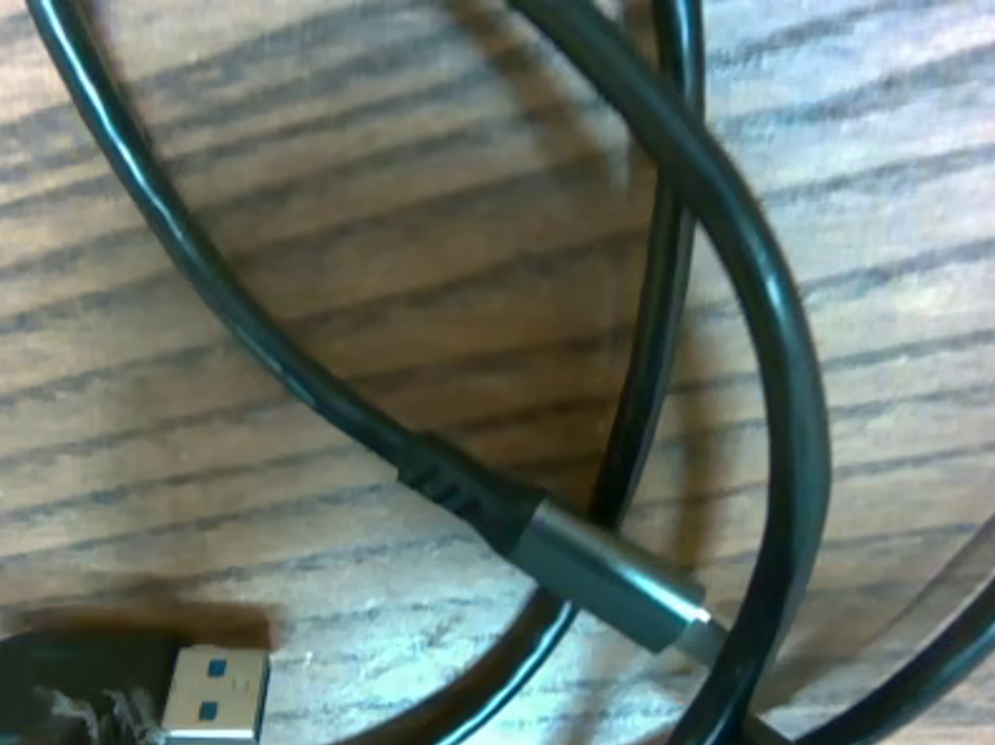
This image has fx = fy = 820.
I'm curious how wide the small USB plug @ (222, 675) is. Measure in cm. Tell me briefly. The true width of the small USB plug @ (222, 675) is 1.2 centimeters.
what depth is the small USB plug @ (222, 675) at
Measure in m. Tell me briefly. Seen from the camera, the small USB plug @ (222, 675) lies at a depth of 0.107 meters.
